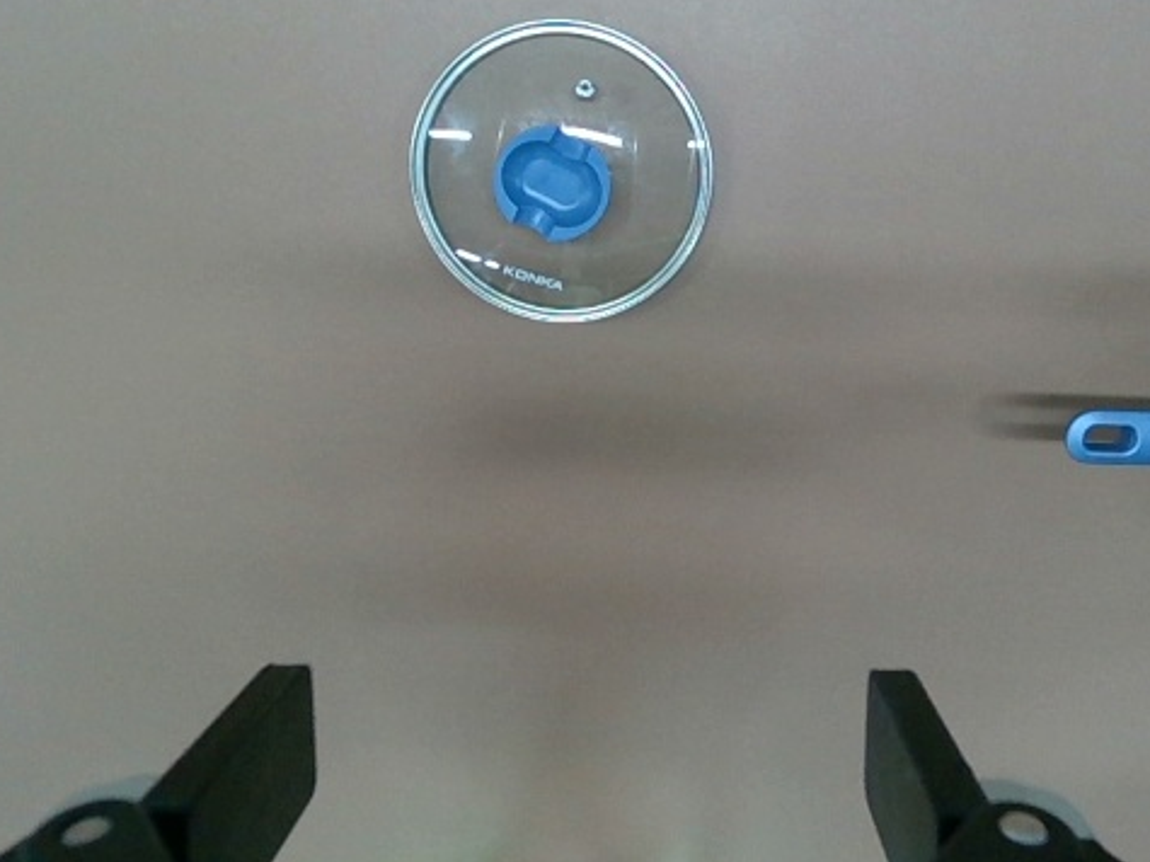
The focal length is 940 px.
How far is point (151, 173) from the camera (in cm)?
53.0
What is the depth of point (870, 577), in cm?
60.6
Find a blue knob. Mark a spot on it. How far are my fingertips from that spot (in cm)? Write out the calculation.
Where the fingertips would meet: pixel (595, 687), depth: about 16.4 cm
Blue knob: pixel (553, 175), depth: about 50.7 cm
Ahead = object depth - fingertip depth = 50.7 - 16.4 = 34.3 cm
Right of the fingertips: about -4.4 cm
Down from the fingertips: about -14.7 cm
Distance = sqrt(ahead^2 + right^2 + down^2) = sqrt(34.3^2 + (-4.4)^2 + (-14.7)^2) = 37.6 cm
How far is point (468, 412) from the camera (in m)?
0.574
